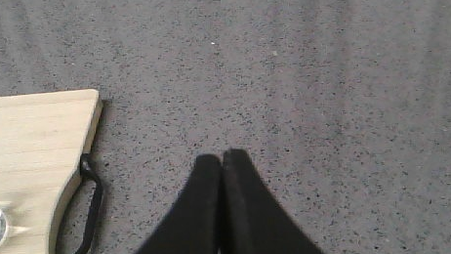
1. Check the distance from my fingertips to the wooden board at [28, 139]. Measure in centimetres.
Around 32.9 centimeters
